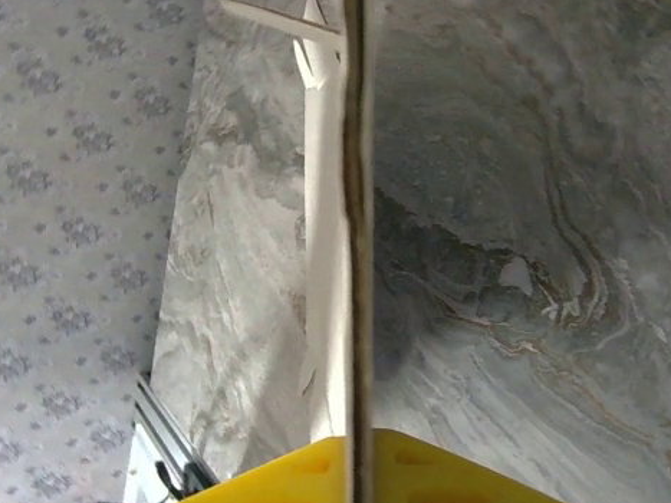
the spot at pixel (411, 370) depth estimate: 35 cm
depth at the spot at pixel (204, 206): 64 cm
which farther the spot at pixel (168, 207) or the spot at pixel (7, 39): the spot at pixel (168, 207)
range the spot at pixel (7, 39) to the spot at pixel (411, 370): 58 cm
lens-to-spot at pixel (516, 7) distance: 30 cm
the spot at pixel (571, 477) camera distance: 26 cm
